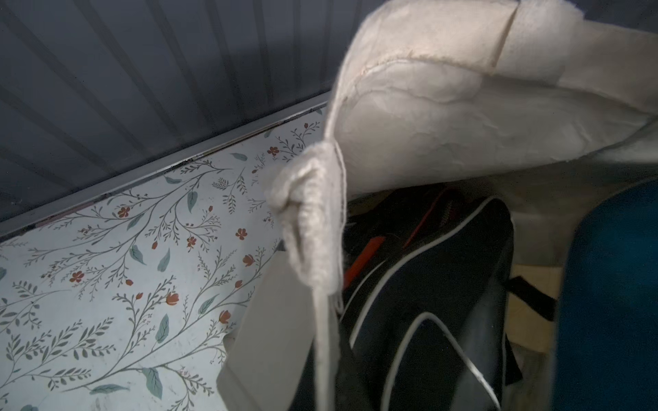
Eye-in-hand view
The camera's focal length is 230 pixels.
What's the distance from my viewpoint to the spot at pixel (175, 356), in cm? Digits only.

29.0

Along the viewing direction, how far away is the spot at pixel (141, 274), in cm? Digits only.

31.7

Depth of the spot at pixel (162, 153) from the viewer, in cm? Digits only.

39.3

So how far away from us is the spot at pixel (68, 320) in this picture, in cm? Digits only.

29.0

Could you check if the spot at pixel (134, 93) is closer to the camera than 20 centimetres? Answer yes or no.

No

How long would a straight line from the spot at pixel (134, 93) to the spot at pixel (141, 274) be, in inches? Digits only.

8.9

